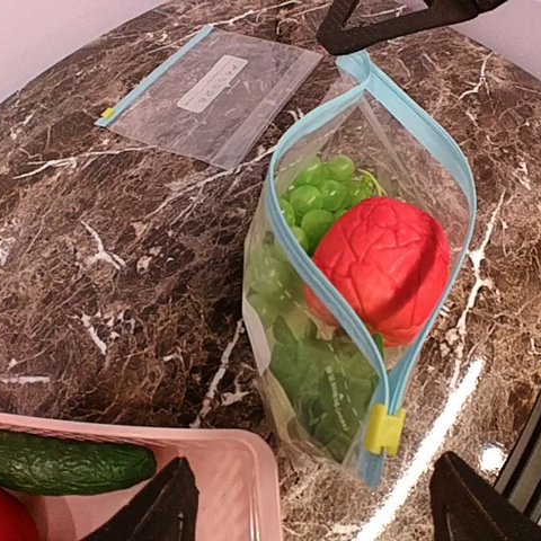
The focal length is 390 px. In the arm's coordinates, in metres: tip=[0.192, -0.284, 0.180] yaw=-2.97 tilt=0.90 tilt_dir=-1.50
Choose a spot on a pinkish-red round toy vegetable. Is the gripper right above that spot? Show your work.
Pinkish-red round toy vegetable: at (384, 254)
Going straight down, the gripper lands at: (283, 464)
Error right in the picture ≈ 0.032 m
Error up in the picture ≈ 0.080 m
Picture right, in the arm's axes = (cos(yaw), sin(yaw)) = (cos(-2.97), sin(-2.97)) = (-0.985, -0.171)
Picture up, in the arm's axes = (-sin(yaw), cos(yaw)) = (0.171, -0.985)
Move = error right × picture right + error up × picture up = 0.032 × (-0.985, -0.171) + 0.080 × (0.171, -0.985) = (-0.018, -0.084) m
Goal = tip + move = (0.192, -0.284) + (-0.018, -0.084) = (0.174, -0.368) m
Distance to move = √((-0.018)² + (-0.084)²) = 0.086 m
Lined up (within 0.02 m)? 0.086 ≥ 0.02, so no
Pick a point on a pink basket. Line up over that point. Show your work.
Pink basket: at (233, 467)
Going straight down, the gripper lands at: (283, 464)
Error right in the picture ≈ -0.034 m
Error up in the picture ≈ -0.003 m
Picture right, in the arm's axes = (cos(yaw), sin(yaw)) = (cos(-2.97), sin(-2.97)) = (-0.985, -0.171)
Picture up, in the arm's axes = (-sin(yaw), cos(yaw)) = (0.171, -0.985)
Move = error right × picture right + error up × picture up = -0.034 × (-0.985, -0.171) + (-0.003) × (0.171, -0.985) = (0.033, 0.009) m
Goal = tip + move = (0.192, -0.284) + (0.033, 0.009) = (0.225, -0.275) m
Distance to move = √(0.033² + 0.009²) = 0.034 m
Lined up to begin with (within 0.02 m)? 0.034 ≥ 0.02, so no
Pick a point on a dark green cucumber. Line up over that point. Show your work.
Dark green cucumber: at (24, 462)
Going straight down, the gripper lands at: (283, 464)
Error right in the picture ≈ -0.172 m
Error up in the picture ≈ -0.019 m
Picture right, in the arm's axes = (cos(yaw), sin(yaw)) = (cos(-2.97), sin(-2.97)) = (-0.985, -0.171)
Picture up, in the arm's axes = (-sin(yaw), cos(yaw)) = (0.171, -0.985)
Move = error right × picture right + error up × picture up = -0.172 × (-0.985, -0.171) + (-0.019) × (0.171, -0.985) = (0.166, 0.048) m
Goal = tip + move = (0.192, -0.284) + (0.166, 0.048) = (0.358, -0.236) m
Distance to move = √(0.166² + 0.048²) = 0.173 m
Lined up to begin with (within 0.02 m)? 0.173 ≥ 0.02, so no
